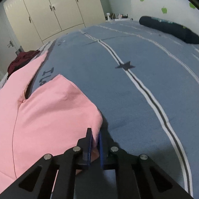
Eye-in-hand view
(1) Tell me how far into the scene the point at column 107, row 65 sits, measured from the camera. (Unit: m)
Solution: Estimated at 0.198 m.
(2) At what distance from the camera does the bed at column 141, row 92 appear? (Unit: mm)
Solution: Depth: 140 mm.
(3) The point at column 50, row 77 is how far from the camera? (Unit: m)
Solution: It's roughly 0.212 m from the lens.
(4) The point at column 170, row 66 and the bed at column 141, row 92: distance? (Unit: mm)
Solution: 124 mm or so.
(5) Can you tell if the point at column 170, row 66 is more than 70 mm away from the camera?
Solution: yes
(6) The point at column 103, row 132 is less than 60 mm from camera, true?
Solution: no
